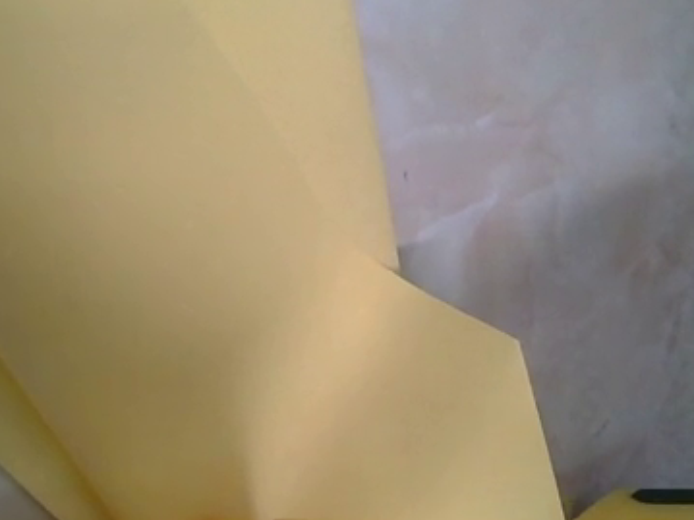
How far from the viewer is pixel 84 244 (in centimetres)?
7.3

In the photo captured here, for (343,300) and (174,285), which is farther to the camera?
(343,300)

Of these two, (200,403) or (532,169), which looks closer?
(200,403)

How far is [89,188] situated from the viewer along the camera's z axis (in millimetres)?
72

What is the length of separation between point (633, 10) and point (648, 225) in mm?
43

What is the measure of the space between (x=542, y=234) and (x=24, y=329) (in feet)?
0.30

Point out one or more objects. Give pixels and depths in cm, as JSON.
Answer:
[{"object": "paper", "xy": [118, 213], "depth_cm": 7.5}]

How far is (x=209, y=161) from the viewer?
3.20 inches

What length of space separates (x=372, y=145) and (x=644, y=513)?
0.09 m

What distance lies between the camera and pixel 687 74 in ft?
0.56

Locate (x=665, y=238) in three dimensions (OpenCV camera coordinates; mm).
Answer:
(67, -4, 171)

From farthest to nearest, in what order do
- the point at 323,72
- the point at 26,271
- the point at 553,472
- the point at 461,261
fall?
1. the point at 553,472
2. the point at 461,261
3. the point at 323,72
4. the point at 26,271

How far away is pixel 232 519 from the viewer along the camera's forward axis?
0.284 ft

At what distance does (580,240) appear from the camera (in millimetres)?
146

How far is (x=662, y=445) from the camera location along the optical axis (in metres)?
0.18

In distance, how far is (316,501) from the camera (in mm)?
98

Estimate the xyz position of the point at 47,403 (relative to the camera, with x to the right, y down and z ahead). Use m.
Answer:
(-0.031, 0.015, 0.074)
